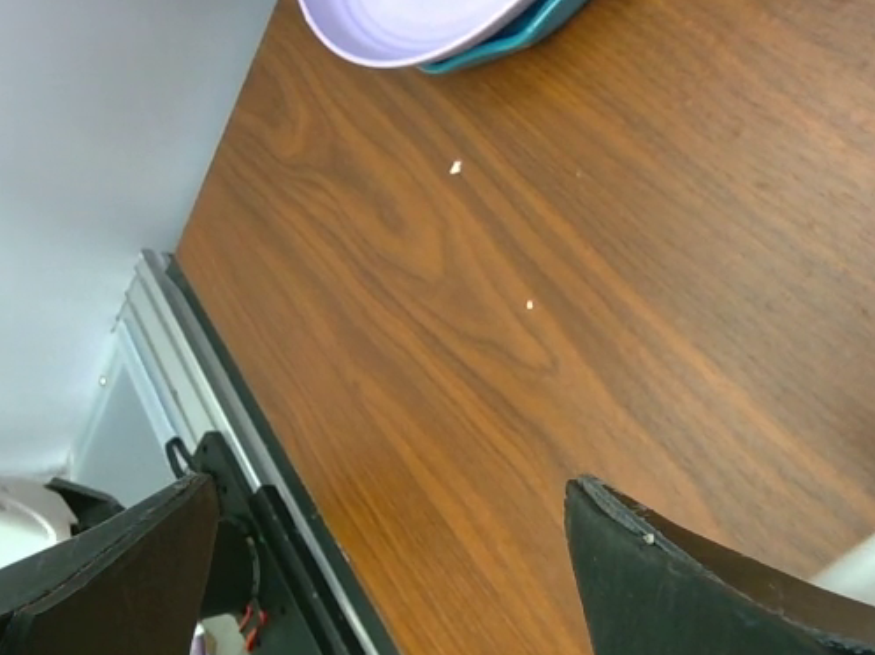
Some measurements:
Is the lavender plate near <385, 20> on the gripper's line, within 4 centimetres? Yes
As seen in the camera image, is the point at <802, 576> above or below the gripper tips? Below
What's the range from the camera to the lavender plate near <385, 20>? Approximately 35.3 centimetres
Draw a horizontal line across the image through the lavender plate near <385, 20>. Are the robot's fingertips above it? No
